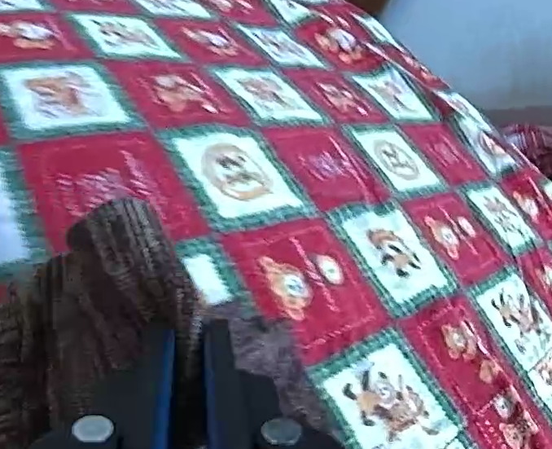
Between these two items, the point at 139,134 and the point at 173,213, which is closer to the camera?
the point at 173,213

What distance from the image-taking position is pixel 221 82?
426 mm

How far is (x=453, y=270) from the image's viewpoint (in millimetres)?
391

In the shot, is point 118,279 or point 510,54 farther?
point 510,54

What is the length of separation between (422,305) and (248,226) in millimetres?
136

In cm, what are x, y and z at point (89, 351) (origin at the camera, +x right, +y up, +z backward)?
(-4.8, -3.4, -12.2)

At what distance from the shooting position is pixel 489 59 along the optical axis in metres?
1.93

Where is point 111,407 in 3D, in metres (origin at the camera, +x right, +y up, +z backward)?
(-0.030, -0.035, -0.086)

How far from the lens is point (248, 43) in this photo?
20.37 inches

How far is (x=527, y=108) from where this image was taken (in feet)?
6.13

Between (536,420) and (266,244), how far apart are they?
236mm

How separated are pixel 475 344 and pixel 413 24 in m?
2.11

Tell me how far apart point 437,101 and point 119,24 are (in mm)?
381

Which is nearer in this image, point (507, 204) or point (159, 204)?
point (159, 204)

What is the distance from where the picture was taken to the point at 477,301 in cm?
37.7

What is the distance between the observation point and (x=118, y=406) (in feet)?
0.28

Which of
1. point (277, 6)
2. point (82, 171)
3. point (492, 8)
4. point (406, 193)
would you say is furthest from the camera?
point (492, 8)

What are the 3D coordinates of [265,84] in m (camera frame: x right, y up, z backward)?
(-0.007, 0.132, -0.461)

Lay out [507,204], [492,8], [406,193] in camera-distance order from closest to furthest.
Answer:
[406,193]
[507,204]
[492,8]

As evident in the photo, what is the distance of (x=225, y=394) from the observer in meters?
0.10

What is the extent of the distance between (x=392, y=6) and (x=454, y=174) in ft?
6.43

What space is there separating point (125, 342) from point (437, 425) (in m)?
0.22

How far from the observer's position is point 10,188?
250 mm
